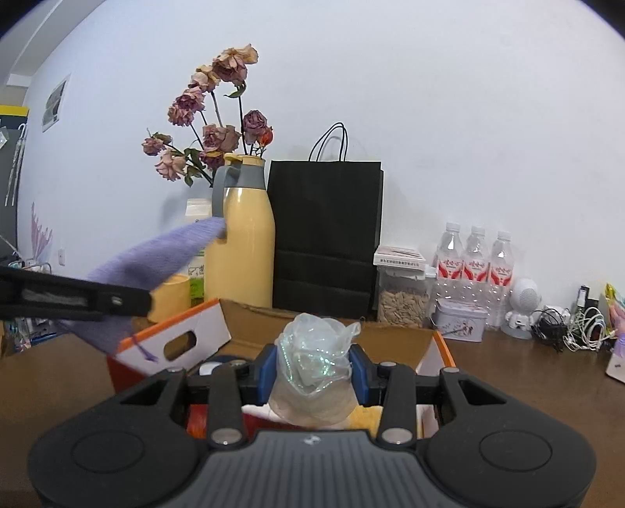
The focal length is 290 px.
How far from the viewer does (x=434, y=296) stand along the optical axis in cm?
59.5

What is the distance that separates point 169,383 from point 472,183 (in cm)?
69.2

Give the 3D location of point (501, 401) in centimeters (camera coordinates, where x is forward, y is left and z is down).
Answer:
(6.6, -5.5, 3.5)

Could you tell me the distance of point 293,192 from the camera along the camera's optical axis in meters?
0.606

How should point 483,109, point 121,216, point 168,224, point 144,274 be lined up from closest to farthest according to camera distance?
point 144,274, point 483,109, point 168,224, point 121,216

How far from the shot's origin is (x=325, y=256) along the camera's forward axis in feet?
1.960

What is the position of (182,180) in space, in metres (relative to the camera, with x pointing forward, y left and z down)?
(0.805, 0.410, -0.318)

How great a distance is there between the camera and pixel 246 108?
0.697 meters

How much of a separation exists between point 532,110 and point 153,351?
0.906 meters

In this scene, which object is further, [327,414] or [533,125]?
[533,125]

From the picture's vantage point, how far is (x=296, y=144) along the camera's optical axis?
678 millimetres

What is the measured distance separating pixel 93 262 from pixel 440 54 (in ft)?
4.887

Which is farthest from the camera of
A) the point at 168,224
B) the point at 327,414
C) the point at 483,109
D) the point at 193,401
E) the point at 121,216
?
the point at 121,216

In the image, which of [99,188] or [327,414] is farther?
[99,188]

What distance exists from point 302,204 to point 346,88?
0.338m

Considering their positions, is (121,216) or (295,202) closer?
(295,202)

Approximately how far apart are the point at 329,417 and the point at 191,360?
281 mm

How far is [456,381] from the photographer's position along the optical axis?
8.0 centimetres

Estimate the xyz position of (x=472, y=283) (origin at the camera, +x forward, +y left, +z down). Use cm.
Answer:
(56.7, -34.7, 0.2)

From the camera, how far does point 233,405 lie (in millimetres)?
69

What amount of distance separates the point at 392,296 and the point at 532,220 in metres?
0.408

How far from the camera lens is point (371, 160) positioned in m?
0.634

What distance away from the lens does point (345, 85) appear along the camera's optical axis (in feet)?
1.995
